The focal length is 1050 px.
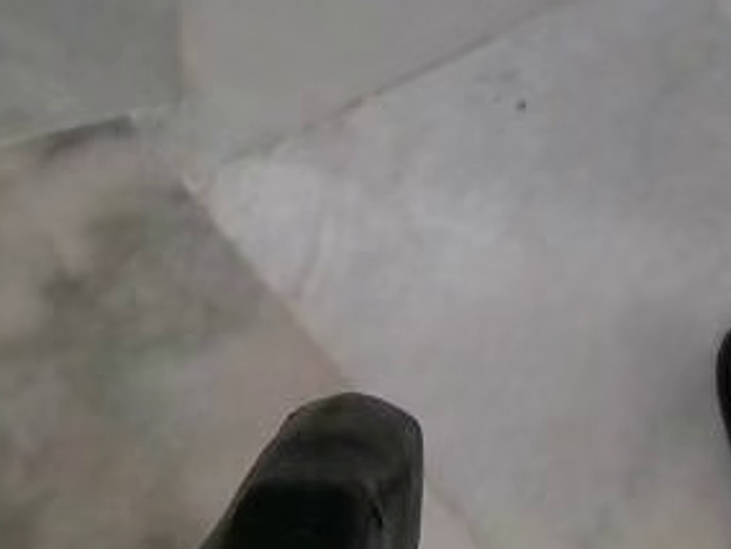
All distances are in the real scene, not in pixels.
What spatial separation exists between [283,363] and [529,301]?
0.16 meters

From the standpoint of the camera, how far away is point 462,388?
64.5 cm

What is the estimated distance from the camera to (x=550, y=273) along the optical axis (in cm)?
63.3

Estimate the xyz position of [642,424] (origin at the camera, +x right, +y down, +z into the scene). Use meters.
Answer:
(0.168, 0.091, 0.615)

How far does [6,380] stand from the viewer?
72.8 centimetres

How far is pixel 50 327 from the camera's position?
2.360ft

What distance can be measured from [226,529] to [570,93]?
59.0cm

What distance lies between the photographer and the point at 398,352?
2.155 feet

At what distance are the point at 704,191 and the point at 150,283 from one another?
0.35 meters

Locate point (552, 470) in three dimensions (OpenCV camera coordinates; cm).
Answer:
(11.5, 12.1, 62.8)

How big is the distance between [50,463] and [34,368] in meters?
0.06

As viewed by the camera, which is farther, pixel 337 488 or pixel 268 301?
pixel 268 301

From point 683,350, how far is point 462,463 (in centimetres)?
15.3

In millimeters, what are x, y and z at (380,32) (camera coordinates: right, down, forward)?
(12, -147, 664)

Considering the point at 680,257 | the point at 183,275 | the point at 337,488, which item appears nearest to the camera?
the point at 337,488

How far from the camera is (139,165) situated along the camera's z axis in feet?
2.31

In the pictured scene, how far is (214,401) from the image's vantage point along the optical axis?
688 millimetres

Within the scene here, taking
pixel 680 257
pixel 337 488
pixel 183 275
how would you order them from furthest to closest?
pixel 183 275 → pixel 680 257 → pixel 337 488

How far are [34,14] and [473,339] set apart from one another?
0.35m

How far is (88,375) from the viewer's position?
712mm

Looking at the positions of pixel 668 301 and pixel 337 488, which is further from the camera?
pixel 668 301

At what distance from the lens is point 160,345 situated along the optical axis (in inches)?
27.49
